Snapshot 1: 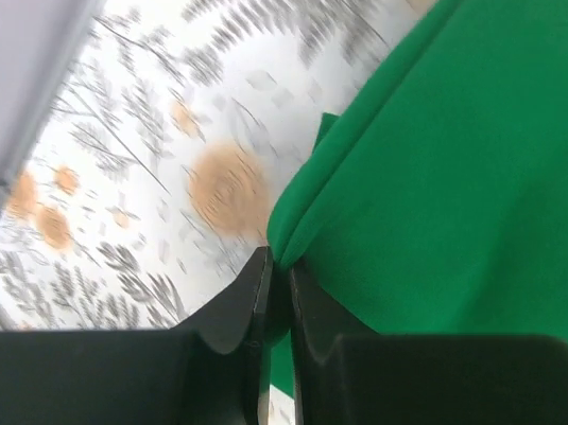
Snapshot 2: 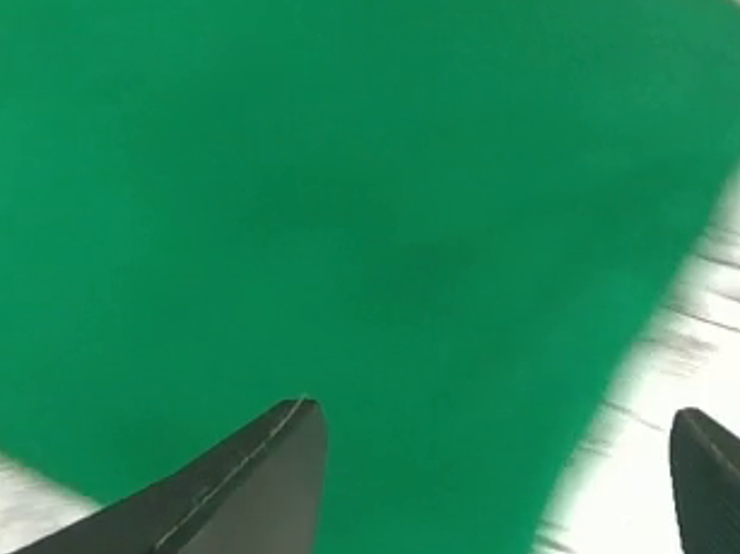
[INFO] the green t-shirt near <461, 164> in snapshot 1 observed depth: 6 in
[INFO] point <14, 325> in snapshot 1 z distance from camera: 13 in
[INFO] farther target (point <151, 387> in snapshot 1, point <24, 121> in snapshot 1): Point <24, 121> in snapshot 1
